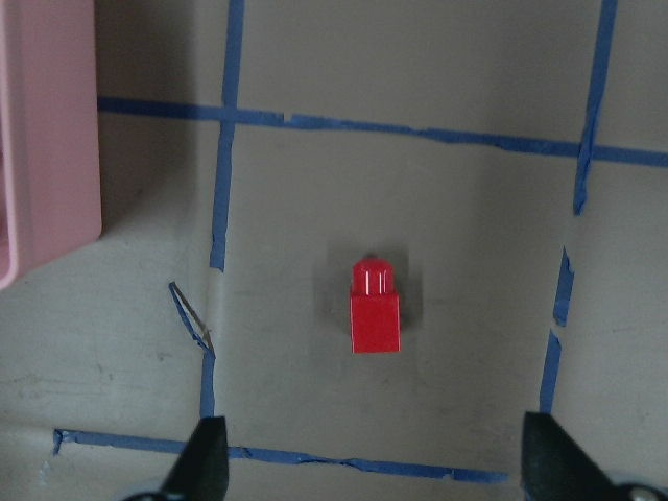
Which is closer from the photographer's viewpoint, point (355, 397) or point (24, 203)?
point (24, 203)

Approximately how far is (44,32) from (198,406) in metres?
0.250

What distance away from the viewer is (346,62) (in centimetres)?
31.1

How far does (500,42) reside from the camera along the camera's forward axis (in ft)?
1.009

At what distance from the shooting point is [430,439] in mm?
348

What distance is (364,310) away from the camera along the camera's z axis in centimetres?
30.3

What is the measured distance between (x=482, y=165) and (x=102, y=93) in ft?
0.829

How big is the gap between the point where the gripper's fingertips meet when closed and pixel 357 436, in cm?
20.4

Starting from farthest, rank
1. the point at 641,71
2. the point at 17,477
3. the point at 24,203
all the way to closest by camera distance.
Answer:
1. the point at 17,477
2. the point at 641,71
3. the point at 24,203

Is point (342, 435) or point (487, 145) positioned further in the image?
point (342, 435)

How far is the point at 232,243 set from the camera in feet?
1.080

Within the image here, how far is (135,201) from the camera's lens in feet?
1.070

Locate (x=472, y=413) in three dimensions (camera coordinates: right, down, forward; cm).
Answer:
(9.7, 11.6, 34.5)

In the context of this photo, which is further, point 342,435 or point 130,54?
point 342,435

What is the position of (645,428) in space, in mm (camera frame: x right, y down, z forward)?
(221, 127, 345)

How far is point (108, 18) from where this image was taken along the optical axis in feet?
1.016

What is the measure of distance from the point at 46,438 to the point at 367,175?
0.301m

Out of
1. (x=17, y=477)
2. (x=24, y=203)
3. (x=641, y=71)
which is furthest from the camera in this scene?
(x=17, y=477)

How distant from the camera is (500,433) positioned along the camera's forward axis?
347mm

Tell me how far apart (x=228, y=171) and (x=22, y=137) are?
120mm

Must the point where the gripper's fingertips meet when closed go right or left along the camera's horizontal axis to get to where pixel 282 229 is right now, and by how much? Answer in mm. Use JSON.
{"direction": "left", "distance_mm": 48}

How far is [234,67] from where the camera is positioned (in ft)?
1.024

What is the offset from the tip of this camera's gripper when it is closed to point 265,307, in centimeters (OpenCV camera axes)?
(-6.1, -1.8, 17.6)

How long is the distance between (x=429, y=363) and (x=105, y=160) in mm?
260

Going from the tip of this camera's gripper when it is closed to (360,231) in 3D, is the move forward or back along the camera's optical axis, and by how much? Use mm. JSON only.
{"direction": "forward", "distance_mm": 166}

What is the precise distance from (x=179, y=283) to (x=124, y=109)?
0.120m

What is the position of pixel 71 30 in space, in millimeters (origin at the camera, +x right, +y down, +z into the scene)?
(-150, -125, 274)
